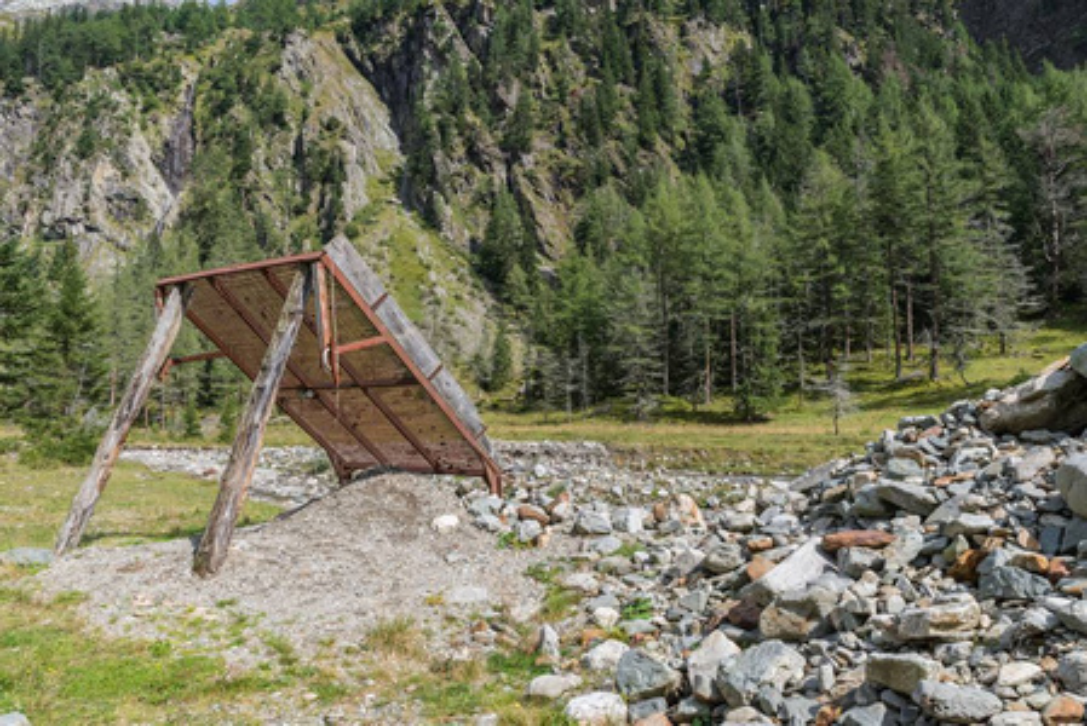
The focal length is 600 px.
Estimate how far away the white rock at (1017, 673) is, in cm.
502.0
